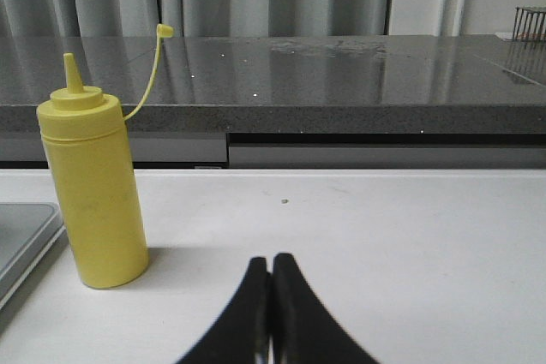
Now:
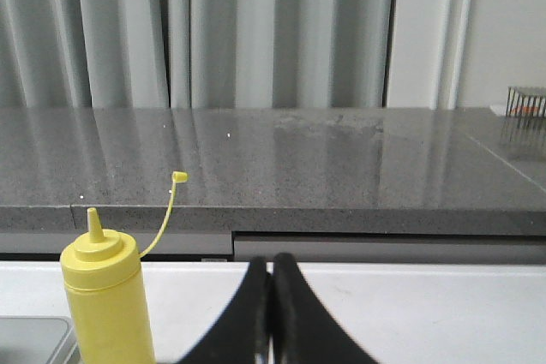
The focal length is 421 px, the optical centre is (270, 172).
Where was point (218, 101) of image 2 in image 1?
[211, 32]
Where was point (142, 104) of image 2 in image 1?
[132, 33]
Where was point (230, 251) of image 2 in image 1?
[224, 158]
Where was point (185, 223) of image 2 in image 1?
[176, 123]
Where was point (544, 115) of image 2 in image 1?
out of view
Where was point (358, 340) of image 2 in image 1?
[356, 228]
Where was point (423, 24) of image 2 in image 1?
out of view
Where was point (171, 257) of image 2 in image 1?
[163, 164]
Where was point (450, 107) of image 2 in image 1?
[454, 34]
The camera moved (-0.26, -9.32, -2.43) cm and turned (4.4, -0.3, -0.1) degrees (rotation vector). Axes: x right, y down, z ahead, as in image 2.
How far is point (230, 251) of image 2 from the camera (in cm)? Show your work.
Same point in image 1: (224, 158)
Lens distortion: small
Corrected for the turn = (224, 158) rotated by (-4.4, 0.3, 0.1) degrees = (226, 190)
Shift in y = 190 − 251 = -61 px
Pixels from centre = 190 − 172 = 18 px
Depth = (focal length × move down − pixels from centre × move ahead) ÷ shift = (421 × (-9.32) − 18 × (-2.43)) ÷ (-61) = (-3923.72 − (-43.74)) ÷ (-61) = -3879.98 ÷ (-61) = 63.6 cm
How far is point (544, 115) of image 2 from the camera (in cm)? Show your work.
Same point in image 1: out of view, so can't triangulate
Depth by eye ≈ 102.4 cm
